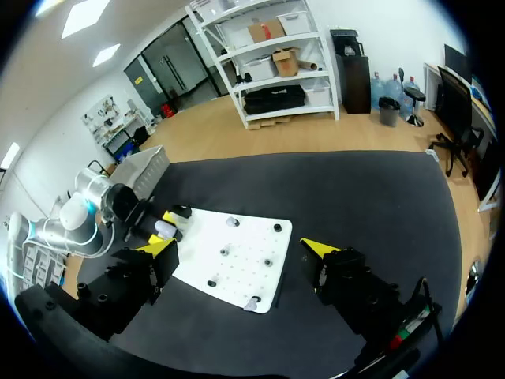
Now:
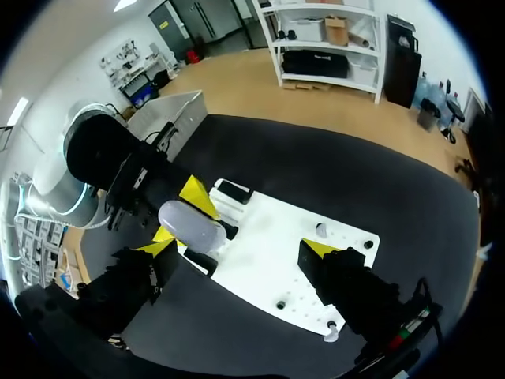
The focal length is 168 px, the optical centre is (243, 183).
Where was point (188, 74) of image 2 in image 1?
[164, 128]
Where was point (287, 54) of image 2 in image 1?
[248, 96]
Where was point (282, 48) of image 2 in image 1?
[243, 92]
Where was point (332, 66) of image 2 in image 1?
[289, 98]
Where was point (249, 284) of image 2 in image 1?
[191, 272]
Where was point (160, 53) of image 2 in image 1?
[137, 109]
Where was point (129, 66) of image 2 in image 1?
[109, 123]
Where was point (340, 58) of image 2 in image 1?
[295, 88]
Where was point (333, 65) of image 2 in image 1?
[289, 96]
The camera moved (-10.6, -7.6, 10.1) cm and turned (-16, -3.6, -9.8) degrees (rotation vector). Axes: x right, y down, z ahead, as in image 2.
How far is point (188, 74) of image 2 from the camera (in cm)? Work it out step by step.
Match in image 1: (164, 128)
Lens distortion: too large to triangulate
Depth by eye ≈ 316.4 cm
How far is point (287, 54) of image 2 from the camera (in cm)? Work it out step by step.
Match in image 1: (248, 96)
Lens distortion: too large to triangulate
Depth by eye ≈ 143.8 cm
